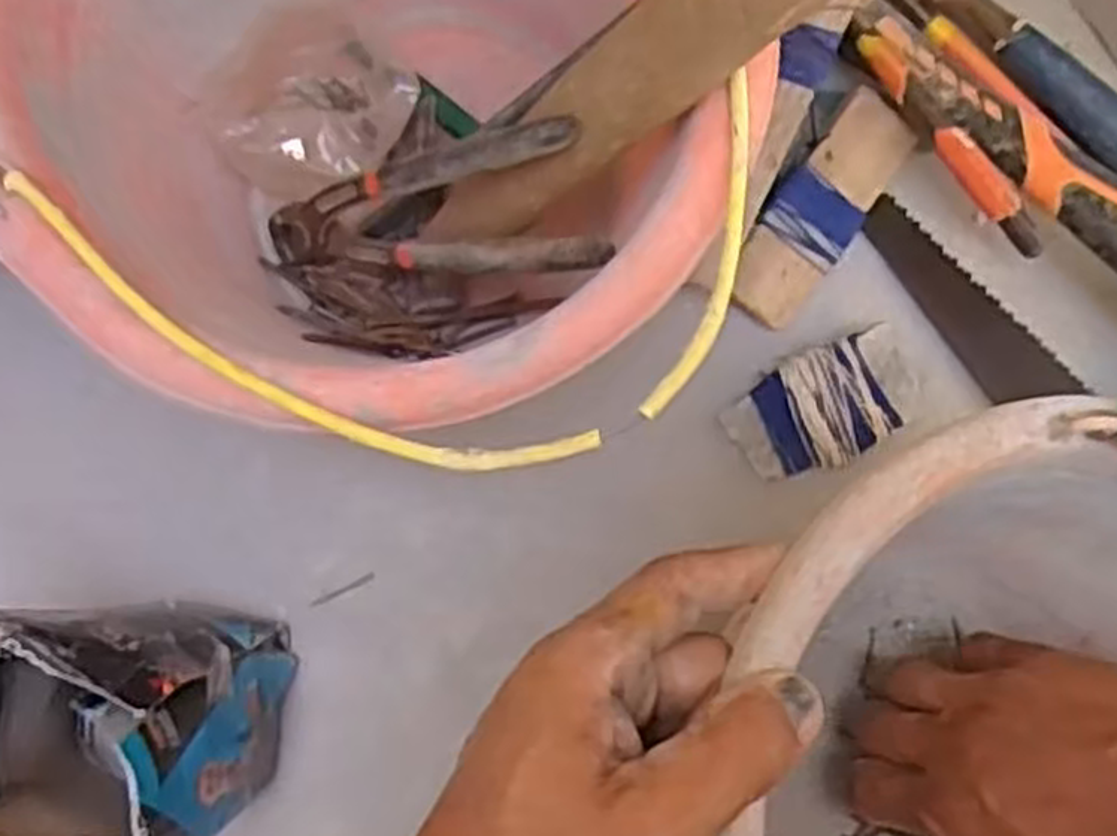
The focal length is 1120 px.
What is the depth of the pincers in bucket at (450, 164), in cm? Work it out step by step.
Endpoints: (275, 212), (564, 151)
Actual size ≈ 12.5 cm
Apparent size = √((564 - 275)² + (212 - 151)²) = 295 px
Depth = focal length × actual size / apparent size = 1120 × 12.5 / 295 = 47.5 cm
